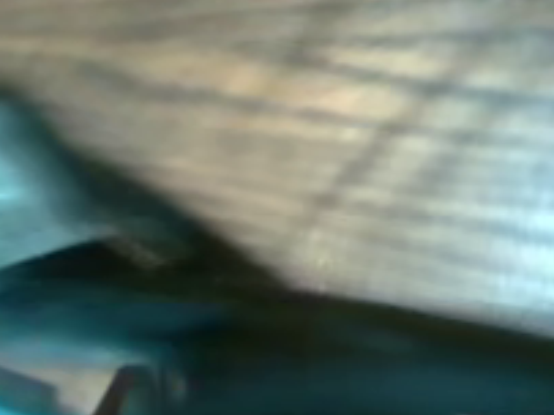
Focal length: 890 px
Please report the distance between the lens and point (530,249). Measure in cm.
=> The camera is 19.3 cm from point (530,249).
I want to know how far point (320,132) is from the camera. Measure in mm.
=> I'd estimate 206 mm.
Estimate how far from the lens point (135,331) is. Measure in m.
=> Looks like 0.256 m.
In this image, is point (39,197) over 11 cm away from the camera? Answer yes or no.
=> Yes.
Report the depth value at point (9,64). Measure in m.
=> Looks like 0.250 m.
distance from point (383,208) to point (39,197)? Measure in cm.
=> They're about 11.8 cm apart.
